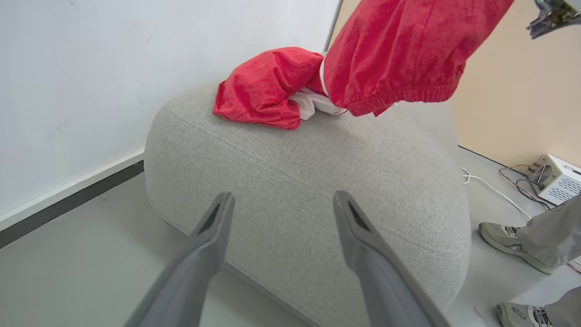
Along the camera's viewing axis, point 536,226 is 76.2 cm out.
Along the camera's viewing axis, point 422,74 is 22.9 cm out.
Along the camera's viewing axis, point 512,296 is 69.0 cm out.
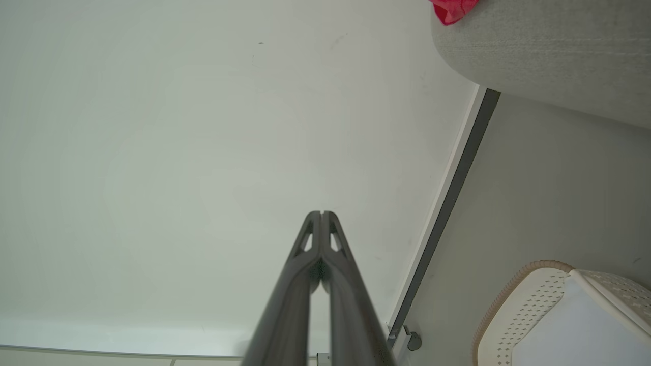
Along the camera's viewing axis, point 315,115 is 61.6 cm out.
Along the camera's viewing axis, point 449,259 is 80.0 cm out.
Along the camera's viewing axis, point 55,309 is 92.3 cm out.
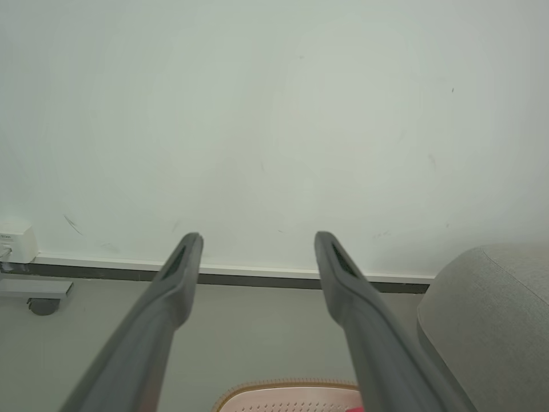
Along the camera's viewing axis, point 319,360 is 65.1 cm out.
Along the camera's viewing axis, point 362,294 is 7.7 cm out.
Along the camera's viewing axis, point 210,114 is 60.9 cm out.
